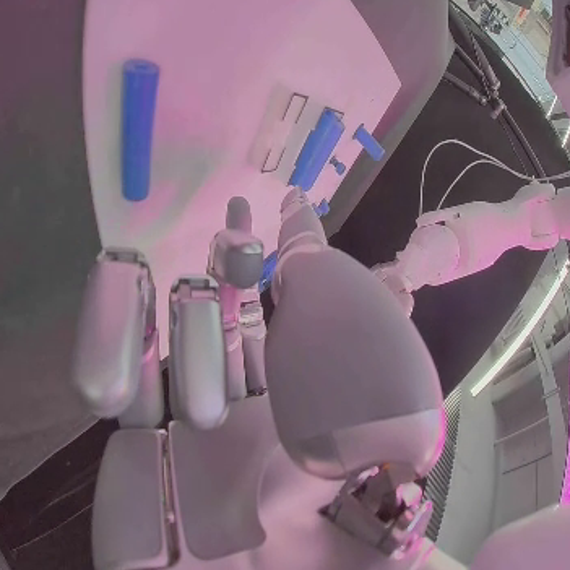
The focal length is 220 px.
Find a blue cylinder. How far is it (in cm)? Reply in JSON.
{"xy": [140, 125], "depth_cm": 6.9}
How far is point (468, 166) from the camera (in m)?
0.532
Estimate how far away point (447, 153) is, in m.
0.577
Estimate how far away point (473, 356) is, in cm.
87.5
